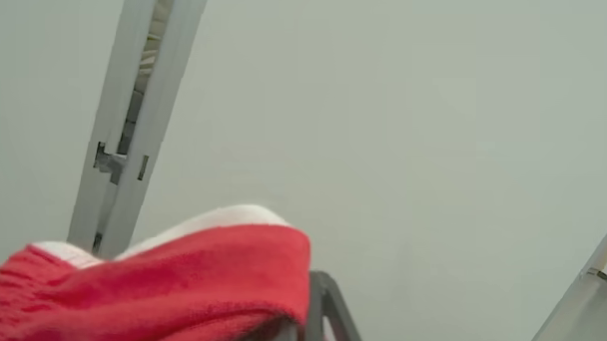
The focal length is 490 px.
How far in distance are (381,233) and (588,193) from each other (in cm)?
41.7

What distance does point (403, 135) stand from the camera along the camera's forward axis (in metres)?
0.74

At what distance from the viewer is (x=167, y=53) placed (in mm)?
611

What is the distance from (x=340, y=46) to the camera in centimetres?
66.8

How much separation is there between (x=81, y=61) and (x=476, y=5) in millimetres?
505

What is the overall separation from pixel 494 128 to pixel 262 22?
1.300ft

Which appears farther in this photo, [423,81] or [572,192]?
[572,192]

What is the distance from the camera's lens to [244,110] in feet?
2.17

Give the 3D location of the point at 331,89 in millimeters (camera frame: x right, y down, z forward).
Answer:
(38, -104, 684)

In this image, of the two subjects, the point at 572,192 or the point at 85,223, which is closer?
the point at 85,223

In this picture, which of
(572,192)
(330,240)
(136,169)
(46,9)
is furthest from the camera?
(572,192)

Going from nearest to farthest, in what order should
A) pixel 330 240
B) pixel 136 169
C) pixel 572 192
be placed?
pixel 136 169, pixel 330 240, pixel 572 192

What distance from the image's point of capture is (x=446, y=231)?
83.6 centimetres

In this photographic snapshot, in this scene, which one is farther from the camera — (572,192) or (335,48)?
(572,192)

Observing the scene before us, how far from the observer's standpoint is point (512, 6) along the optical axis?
73.0cm

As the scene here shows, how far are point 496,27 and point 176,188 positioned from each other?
19.36 inches

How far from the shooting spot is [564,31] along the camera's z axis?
77.5cm

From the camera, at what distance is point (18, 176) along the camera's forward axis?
591 mm

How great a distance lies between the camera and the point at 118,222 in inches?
25.77

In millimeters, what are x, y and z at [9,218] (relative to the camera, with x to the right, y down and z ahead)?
(-368, 58, 599)

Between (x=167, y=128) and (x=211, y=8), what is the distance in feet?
0.49

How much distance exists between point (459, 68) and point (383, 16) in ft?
0.47

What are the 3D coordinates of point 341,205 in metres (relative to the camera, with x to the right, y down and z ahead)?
(0.060, 0.054, 0.756)
